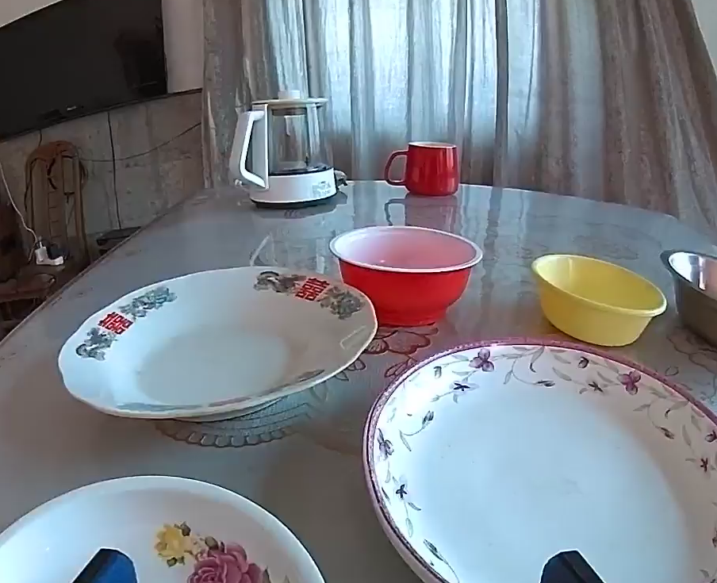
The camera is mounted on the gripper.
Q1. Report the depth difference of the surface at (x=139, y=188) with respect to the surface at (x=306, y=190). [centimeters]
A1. Around 136.4 cm deeper.

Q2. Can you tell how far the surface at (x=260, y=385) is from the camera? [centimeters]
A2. It's 29.3 cm away.

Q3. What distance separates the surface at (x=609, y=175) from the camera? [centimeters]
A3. Estimated at 173.4 cm.

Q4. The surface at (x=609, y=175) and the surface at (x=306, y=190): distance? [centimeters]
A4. Around 151.3 cm.

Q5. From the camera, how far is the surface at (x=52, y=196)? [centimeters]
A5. 201.0 cm, roughly.

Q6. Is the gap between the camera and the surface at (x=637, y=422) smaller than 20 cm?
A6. No

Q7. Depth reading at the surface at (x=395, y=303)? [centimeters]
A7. Roughly 34.9 cm.

